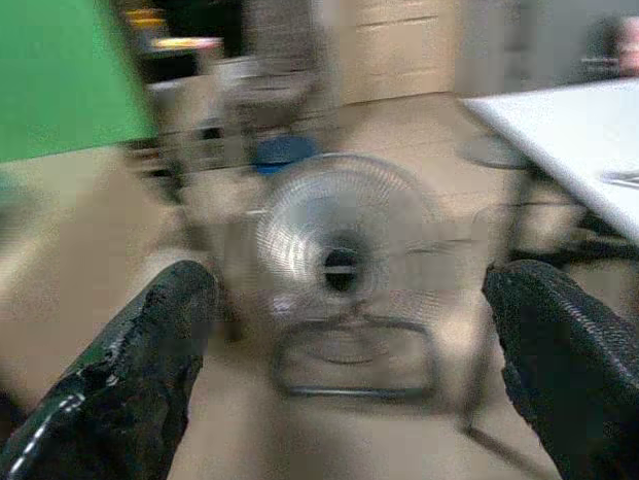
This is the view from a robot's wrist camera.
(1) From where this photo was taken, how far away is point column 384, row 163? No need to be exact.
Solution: ~0.84 m.
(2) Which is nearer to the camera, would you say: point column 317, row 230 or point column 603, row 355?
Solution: Point column 603, row 355.
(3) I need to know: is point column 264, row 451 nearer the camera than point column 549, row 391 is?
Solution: No.
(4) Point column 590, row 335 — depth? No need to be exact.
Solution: ~0.07 m.
